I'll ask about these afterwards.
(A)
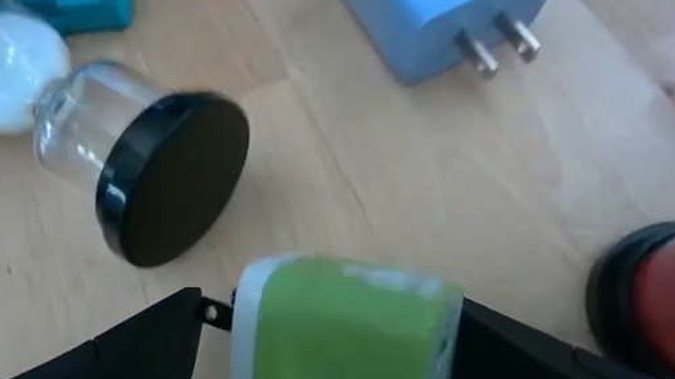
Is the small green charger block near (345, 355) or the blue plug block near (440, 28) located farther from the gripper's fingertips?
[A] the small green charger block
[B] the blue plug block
[B]

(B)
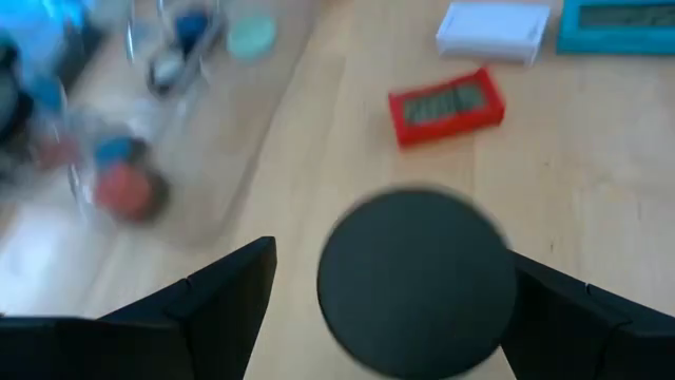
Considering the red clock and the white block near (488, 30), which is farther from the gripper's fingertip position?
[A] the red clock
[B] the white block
[B]

